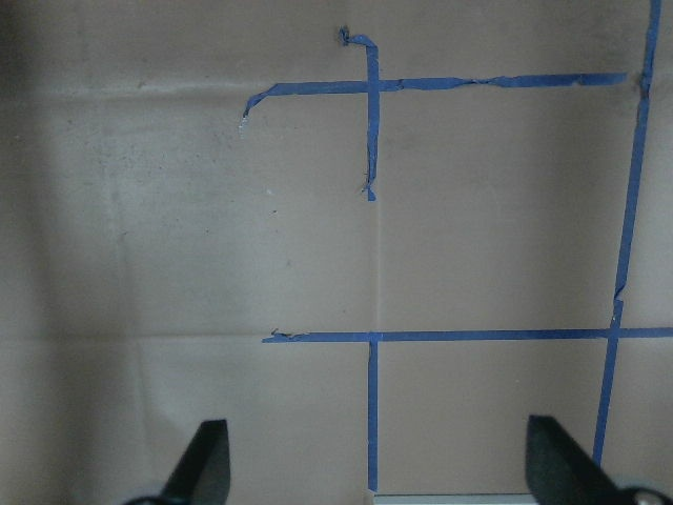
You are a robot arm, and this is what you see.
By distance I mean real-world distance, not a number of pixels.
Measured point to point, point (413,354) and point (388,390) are 5.0 cm apart.
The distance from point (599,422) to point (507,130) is 32.6 cm.
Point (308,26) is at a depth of 42.1 cm.
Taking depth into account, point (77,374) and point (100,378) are 2.5 cm apart.
